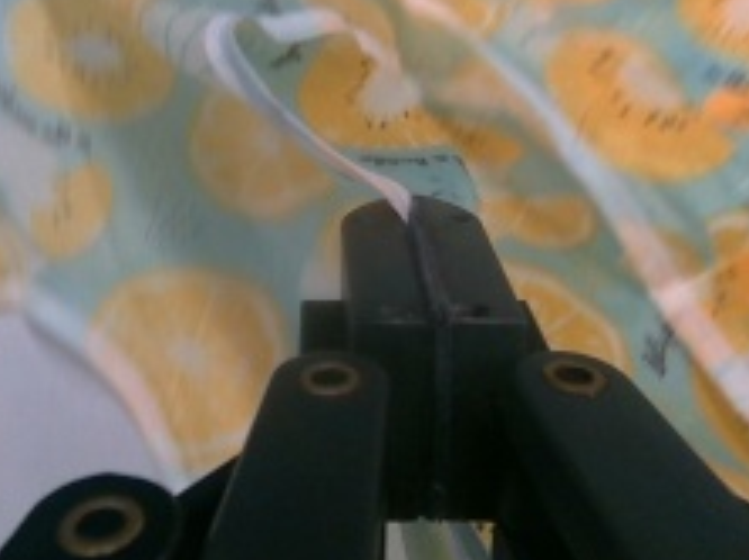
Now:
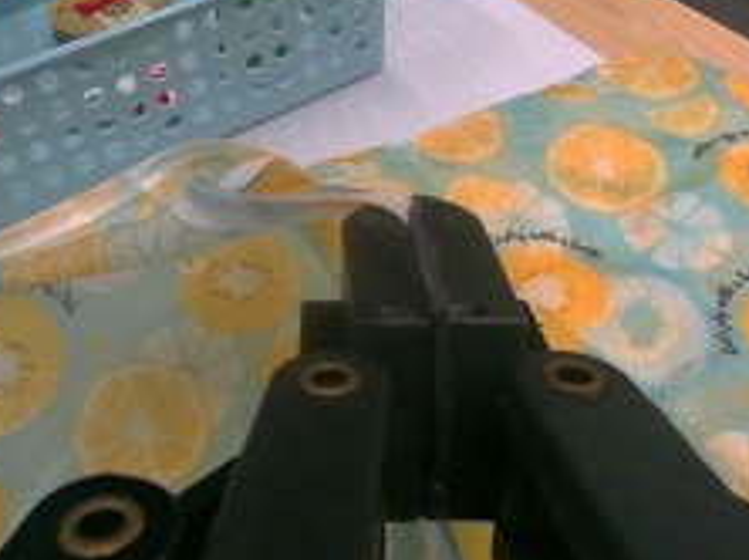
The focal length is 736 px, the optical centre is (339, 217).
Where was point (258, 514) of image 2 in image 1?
on the gripper
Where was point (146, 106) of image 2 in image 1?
out of view
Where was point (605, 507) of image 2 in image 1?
on the gripper
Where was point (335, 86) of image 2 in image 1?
out of view
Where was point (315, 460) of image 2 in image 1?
on the gripper
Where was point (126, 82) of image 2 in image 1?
out of view
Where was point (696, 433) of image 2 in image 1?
out of view
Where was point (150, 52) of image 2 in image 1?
out of view
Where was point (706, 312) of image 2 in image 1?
out of view
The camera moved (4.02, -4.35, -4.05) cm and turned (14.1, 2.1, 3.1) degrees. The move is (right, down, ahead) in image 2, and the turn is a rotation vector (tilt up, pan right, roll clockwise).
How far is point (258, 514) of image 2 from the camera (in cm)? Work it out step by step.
Match in image 1: it moves with the camera, so can't triangulate
Estimated depth ≈ 5.5 cm
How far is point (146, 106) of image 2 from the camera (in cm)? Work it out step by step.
Match in image 1: out of view, so can't triangulate
Estimated depth ≈ 32.7 cm
